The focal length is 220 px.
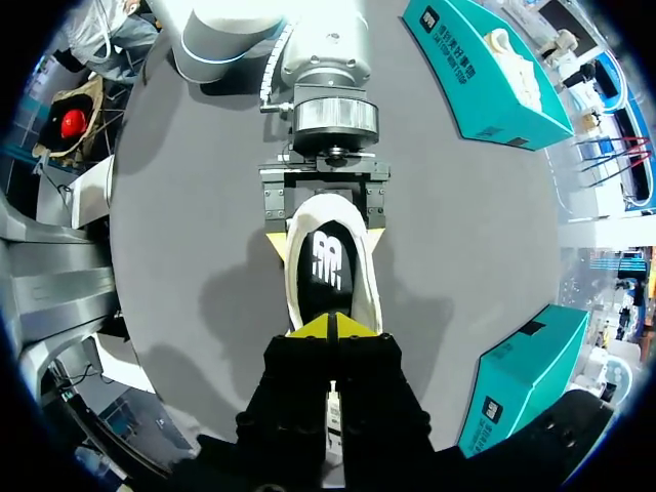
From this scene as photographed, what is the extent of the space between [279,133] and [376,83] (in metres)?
0.180

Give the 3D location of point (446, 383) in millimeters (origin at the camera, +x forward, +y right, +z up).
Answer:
(281, 207, -263)

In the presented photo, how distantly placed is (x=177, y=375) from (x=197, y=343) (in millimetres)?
92

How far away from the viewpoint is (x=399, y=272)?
0.902 ft

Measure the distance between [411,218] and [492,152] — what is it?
24.2 cm

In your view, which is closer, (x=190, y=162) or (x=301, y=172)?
(x=301, y=172)

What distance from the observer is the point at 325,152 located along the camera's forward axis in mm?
178

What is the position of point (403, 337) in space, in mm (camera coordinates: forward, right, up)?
(273, 104, -144)

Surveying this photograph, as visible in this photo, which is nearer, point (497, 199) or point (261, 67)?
point (261, 67)

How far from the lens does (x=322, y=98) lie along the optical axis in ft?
0.417

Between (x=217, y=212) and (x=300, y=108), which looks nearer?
(x=300, y=108)

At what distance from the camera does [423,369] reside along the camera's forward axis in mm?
276

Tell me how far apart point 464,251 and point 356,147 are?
0.241 meters

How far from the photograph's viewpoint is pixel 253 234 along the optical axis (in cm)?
25.6

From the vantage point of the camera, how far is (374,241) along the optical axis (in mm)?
235

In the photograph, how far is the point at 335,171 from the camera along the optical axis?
20.2 centimetres

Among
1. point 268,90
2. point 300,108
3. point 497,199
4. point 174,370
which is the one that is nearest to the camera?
point 300,108

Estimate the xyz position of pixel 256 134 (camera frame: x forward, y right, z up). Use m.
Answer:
(0.259, -0.099, 0.137)

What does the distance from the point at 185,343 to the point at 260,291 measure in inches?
6.14

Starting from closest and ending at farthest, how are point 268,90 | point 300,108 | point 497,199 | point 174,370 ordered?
point 300,108, point 268,90, point 174,370, point 497,199

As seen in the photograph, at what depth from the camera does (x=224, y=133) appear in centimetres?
25.3

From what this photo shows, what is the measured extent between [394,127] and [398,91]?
3.08 inches

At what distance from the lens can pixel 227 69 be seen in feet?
0.654
